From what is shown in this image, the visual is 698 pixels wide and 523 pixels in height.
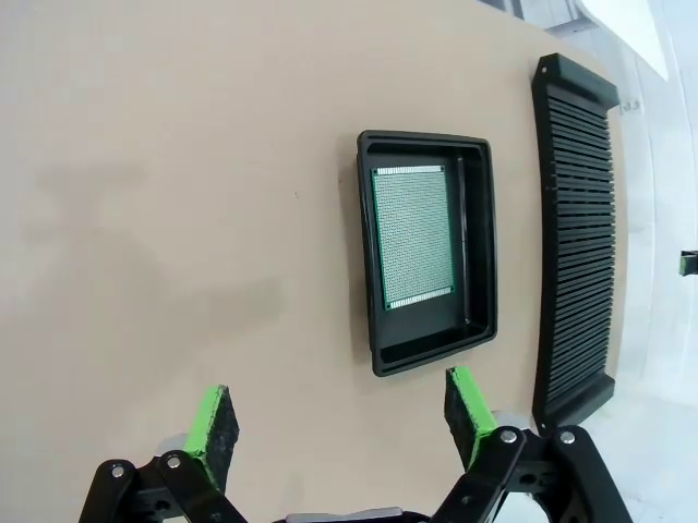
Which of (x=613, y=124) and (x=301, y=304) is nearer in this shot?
(x=301, y=304)

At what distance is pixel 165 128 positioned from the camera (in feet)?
0.76

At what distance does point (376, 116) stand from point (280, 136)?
8.5 centimetres

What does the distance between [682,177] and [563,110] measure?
1164 mm

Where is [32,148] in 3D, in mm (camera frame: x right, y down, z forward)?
(-204, -76, 187)

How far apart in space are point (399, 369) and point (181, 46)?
0.955 ft

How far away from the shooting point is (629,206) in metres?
1.27

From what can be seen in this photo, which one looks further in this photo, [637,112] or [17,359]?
[637,112]

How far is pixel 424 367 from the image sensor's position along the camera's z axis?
1.150 feet

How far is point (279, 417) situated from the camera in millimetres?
287

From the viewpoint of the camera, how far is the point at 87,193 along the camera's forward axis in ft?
0.69

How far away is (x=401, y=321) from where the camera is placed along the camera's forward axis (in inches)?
13.00

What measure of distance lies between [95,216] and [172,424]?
153 mm

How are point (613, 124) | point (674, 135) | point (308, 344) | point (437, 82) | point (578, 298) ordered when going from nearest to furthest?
point (308, 344), point (437, 82), point (578, 298), point (613, 124), point (674, 135)

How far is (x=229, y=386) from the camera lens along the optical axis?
0.27 meters

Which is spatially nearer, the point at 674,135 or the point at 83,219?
the point at 83,219

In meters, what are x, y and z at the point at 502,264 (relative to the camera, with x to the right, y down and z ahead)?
(0.161, -0.003, 0.389)

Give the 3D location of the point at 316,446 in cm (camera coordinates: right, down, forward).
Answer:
(-2.6, 14.9, 30.5)

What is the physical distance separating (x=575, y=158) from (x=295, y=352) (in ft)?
1.29

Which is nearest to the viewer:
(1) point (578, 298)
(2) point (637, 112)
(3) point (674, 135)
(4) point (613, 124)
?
(1) point (578, 298)

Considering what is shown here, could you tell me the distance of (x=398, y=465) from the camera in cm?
34.9

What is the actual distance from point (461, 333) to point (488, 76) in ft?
0.87

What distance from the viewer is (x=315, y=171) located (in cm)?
28.4
